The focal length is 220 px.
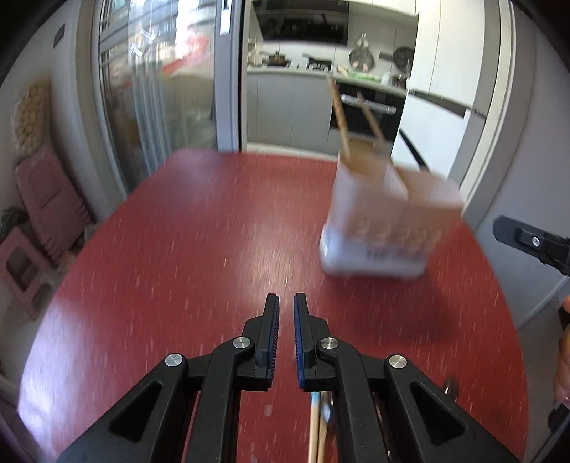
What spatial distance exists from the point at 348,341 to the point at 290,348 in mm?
61

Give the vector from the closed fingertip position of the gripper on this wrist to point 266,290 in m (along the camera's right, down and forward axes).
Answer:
(-0.024, 0.020, 0.121)

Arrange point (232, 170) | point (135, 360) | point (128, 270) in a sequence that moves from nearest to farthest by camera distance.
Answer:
point (135, 360) → point (128, 270) → point (232, 170)

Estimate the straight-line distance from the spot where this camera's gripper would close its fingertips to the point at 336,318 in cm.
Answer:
12.3

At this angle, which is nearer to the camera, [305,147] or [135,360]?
[135,360]

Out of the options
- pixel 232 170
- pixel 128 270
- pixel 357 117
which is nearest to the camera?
pixel 128 270

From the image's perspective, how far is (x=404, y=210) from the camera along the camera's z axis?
0.190 metres

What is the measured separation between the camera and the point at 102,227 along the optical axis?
0.308m

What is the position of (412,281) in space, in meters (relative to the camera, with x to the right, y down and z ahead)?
(0.175, 0.053, 0.269)

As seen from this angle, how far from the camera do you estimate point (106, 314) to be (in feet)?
0.653

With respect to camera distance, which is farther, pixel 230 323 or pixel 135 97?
pixel 135 97

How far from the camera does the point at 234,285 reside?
25.3cm

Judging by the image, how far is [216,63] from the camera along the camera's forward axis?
391 millimetres

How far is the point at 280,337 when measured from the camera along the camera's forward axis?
0.213 metres

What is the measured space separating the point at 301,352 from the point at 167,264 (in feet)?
0.833

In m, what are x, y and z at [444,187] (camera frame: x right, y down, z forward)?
(0.203, -0.074, 0.226)

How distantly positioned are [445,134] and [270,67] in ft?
5.601

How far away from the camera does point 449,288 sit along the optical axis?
0.858 ft

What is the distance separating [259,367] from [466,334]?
301 mm

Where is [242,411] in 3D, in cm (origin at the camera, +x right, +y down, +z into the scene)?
(-4.1, 15.2, 15.4)

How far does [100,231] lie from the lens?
11.81 inches

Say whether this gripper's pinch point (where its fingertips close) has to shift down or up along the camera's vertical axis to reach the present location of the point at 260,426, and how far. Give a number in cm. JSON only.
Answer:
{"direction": "down", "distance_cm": 12.8}

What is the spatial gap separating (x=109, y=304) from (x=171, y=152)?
653 millimetres

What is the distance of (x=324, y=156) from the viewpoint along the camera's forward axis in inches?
72.87

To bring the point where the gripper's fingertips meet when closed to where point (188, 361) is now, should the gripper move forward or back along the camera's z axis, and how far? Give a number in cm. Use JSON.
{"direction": "back", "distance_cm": 6.4}

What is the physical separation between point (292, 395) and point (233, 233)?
0.230 metres

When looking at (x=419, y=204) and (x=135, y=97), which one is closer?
(x=419, y=204)
